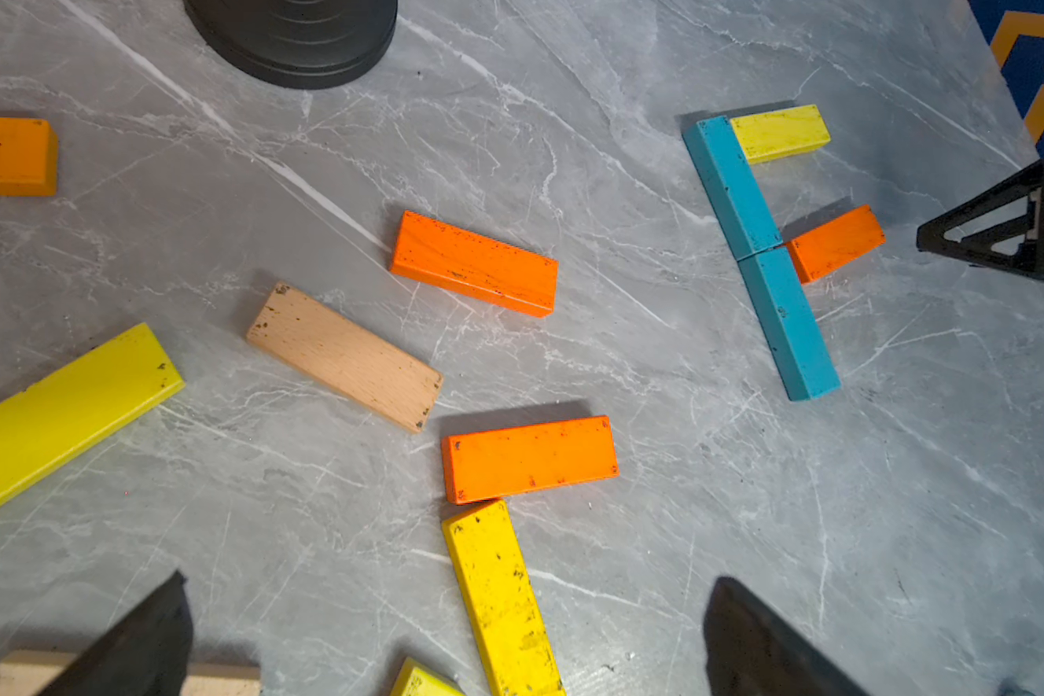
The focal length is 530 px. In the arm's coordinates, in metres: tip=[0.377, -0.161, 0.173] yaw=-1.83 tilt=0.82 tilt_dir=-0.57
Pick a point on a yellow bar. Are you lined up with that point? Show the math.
Yellow bar: at (42, 427)
Spot straight below the gripper: (345, 533)
Gap right in the picture ≈ -0.118 m
Gap up in the picture ≈ 0.039 m
Picture right, in the arm's axes = (cos(yaw), sin(yaw)) = (cos(-1.83), sin(-1.83)) = (-0.256, -0.967)
Picture up, in the arm's axes = (-sin(yaw), cos(yaw)) = (0.967, -0.256)
Move = gap right × picture right + gap up × picture up = -0.118 × (-0.256, -0.967) + 0.039 × (0.967, -0.256) = (0.068, 0.104) m
New position = tip + move = (0.377, -0.161) + (0.068, 0.104) = (0.445, -0.057) m
Distance to move = √(0.068² + 0.104²) = 0.124 m
Lined up (within 0.02 m)? 0.124 ≥ 0.02, so no
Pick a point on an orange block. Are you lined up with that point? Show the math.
Orange block: at (446, 256)
Spot straight below the gripper: (345, 533)
Gap right in the picture ≈ 0.042 m
Gap up in the picture ≈ 0.124 m
Picture right, in the arm's axes = (cos(yaw), sin(yaw)) = (cos(-1.83), sin(-1.83)) = (-0.256, -0.967)
Picture up, in the arm's axes = (-sin(yaw), cos(yaw)) = (0.967, -0.256)
Move = gap right × picture right + gap up × picture up = 0.042 × (-0.256, -0.967) + 0.124 × (0.967, -0.256) = (0.109, -0.072) m
New position = tip + move = (0.377, -0.161) + (0.109, -0.072) = (0.486, -0.233) m
Distance to move = √(0.109² + (-0.072)²) = 0.131 m
Lined up (within 0.02 m)? 0.131 ≥ 0.02, so no
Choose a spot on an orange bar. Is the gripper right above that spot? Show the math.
Orange bar: at (849, 237)
Spot straight below the gripper: (345, 533)
Gap right in the picture ≈ 0.336 m
Gap up in the picture ≈ 0.174 m
Picture right, in the arm's axes = (cos(yaw), sin(yaw)) = (cos(-1.83), sin(-1.83)) = (-0.256, -0.967)
Picture up, in the arm's axes = (-sin(yaw), cos(yaw)) = (0.967, -0.256)
Move = gap right × picture right + gap up × picture up = 0.336 × (-0.256, -0.967) + 0.174 × (0.967, -0.256) = (0.082, -0.369) m
New position = tip + move = (0.377, -0.161) + (0.082, -0.369) = (0.459, -0.530) m
Distance to move = √(0.082² + (-0.369)²) = 0.378 m
Lined up (within 0.02 m)? 0.378 ≥ 0.02, so no
